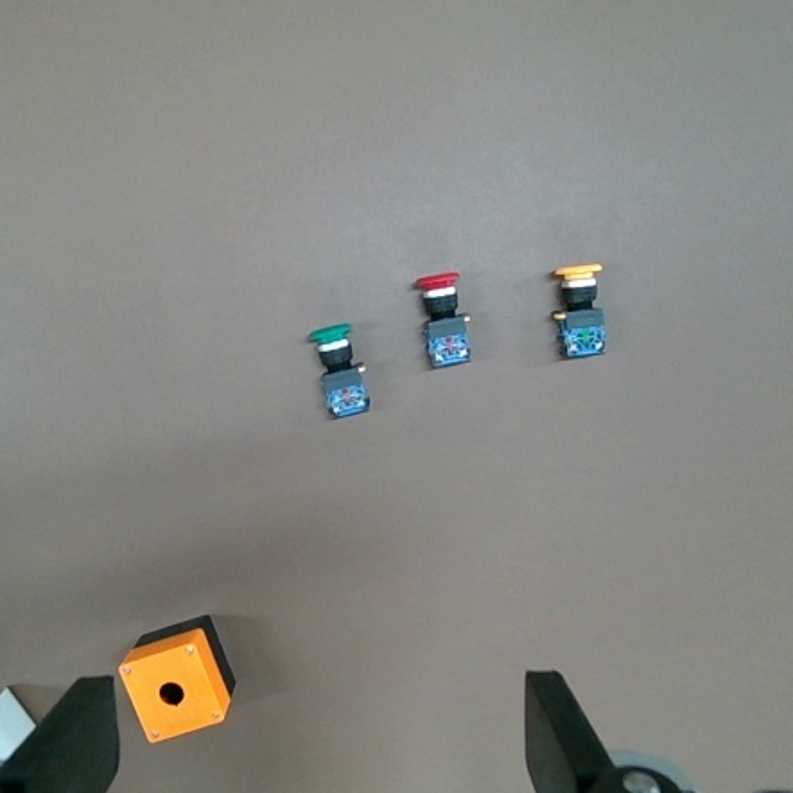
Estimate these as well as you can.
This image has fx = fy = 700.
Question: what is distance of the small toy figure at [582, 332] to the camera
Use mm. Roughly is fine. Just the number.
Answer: 596

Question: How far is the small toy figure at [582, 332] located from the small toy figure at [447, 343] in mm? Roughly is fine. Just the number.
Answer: 116

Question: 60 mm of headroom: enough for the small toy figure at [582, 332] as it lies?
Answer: yes

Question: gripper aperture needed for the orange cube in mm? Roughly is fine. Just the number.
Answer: 90

